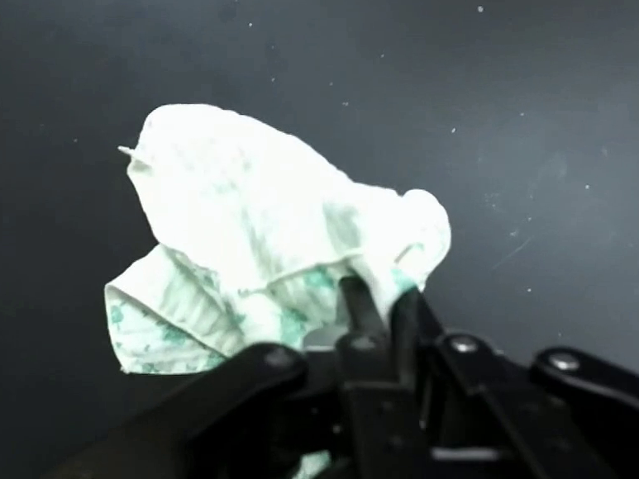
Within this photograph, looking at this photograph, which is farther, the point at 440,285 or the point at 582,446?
the point at 440,285

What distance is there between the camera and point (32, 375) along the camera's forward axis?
297mm

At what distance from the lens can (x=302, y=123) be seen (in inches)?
11.86

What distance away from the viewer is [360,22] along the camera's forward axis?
0.993ft

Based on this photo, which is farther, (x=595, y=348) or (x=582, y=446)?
(x=595, y=348)

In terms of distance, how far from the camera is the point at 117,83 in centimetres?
29.8

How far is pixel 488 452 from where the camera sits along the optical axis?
100 mm

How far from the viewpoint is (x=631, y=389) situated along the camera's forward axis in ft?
0.381

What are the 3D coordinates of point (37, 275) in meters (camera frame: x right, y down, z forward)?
(-0.143, 0.018, 0.297)

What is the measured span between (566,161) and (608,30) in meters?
0.066

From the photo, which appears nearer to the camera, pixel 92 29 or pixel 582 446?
pixel 582 446

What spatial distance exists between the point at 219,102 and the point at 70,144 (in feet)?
0.256

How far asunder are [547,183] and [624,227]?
1.68 inches

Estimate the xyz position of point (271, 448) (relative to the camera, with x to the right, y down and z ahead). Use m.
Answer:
(-0.010, 0.042, 0.121)

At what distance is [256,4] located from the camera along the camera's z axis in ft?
0.986

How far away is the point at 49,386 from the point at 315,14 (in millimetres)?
230

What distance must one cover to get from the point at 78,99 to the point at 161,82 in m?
0.043

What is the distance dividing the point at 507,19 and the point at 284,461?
257 mm

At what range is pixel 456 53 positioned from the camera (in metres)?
0.304

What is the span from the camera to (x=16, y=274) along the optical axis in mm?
296

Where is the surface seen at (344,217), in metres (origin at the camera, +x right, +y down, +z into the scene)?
(0.006, -0.006, 0.166)
